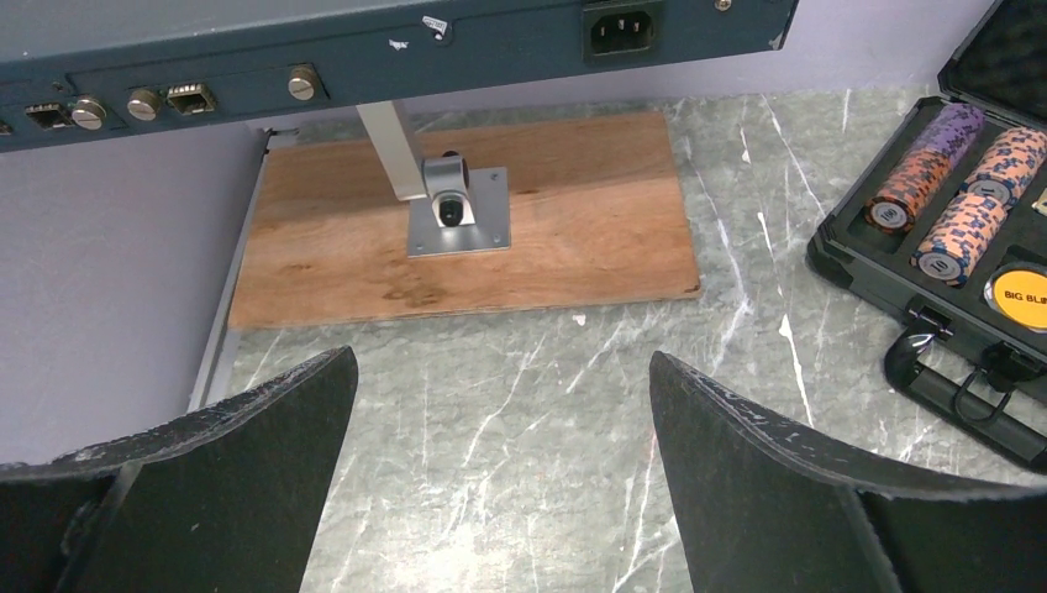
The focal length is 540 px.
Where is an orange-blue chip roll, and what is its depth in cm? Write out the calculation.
Pixel: (953, 246)
Edges: (934, 277), (984, 196)
Span in pixels = sqrt((984 - 934)^2 + (277 - 196)^2) = 95 px
True span: about 7.8 cm
Depth = focal length * true span / span in pixels = 540 * 7.8 / 95 = 44.3 cm
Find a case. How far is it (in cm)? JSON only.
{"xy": [994, 73], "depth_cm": 47.8}
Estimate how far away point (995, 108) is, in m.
0.475
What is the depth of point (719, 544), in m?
0.097
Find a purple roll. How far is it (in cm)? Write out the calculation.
Pixel: (947, 138)
Edges: (933, 120), (969, 146)
Span in pixels = sqrt((969 - 933)^2 + (146 - 120)^2) = 44 px
True span: about 3.6 cm
Depth = focal length * true span / span in pixels = 540 * 3.6 / 44 = 44.2 cm
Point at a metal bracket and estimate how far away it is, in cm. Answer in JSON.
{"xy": [456, 197], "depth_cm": 48.0}
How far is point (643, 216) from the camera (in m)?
0.512
